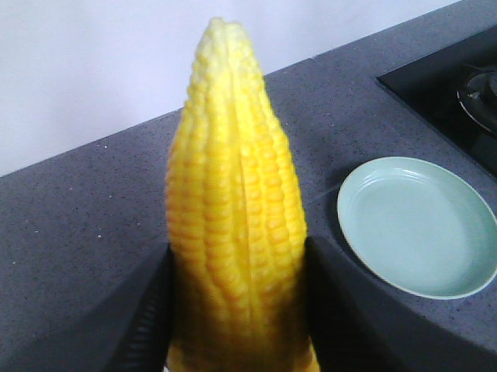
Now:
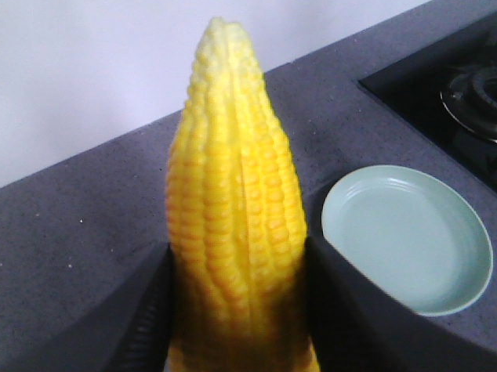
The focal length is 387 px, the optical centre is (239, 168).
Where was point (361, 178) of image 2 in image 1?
[377, 169]
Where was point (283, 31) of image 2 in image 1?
[305, 27]
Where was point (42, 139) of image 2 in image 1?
[75, 119]
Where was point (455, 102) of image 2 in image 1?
[472, 102]
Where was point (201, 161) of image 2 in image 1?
moved
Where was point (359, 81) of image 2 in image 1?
[377, 77]
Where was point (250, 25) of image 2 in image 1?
[274, 19]
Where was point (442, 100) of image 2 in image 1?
[459, 99]
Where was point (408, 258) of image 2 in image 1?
[419, 245]
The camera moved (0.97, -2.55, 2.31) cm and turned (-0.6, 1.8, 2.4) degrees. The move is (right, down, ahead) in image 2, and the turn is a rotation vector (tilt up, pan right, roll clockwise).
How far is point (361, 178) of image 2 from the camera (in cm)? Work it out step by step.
In image 1: (377, 169)
Lens distortion: small
With the camera's turn undone = (377, 169) rotated by (0.6, -1.8, -2.4) degrees = (363, 159)
Disparity in y = 159 − 178 = -19 px
Pixels from centre = 159 − 168 = -9 px
Depth = (focal length × move down − pixels from centre × move ahead) ÷ disparity = (387 × (-2.55) − (-9) × 2.31) ÷ (-19) = (-986.85 − (-20.79)) ÷ (-19) = -966.06 ÷ (-19) = 50.8 cm
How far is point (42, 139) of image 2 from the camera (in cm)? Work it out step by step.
In image 1: (75, 119)
Lens distortion: small
With the camera's turn undone = (75, 119) rotated by (0.6, -1.8, -2.4) degrees = (58, 121)
Disparity in y = 121 − 139 = -18 px
Pixels from centre = 121 − 168 = -47 px
Depth = (focal length × move down − pixels from centre × move ahead) ÷ disparity = (387 × (-2.55) − (-47) × 2.31) ÷ (-18) = (-986.85 − (-108.57)) ÷ (-18) = -878.28 ÷ (-18) = 48.8 cm
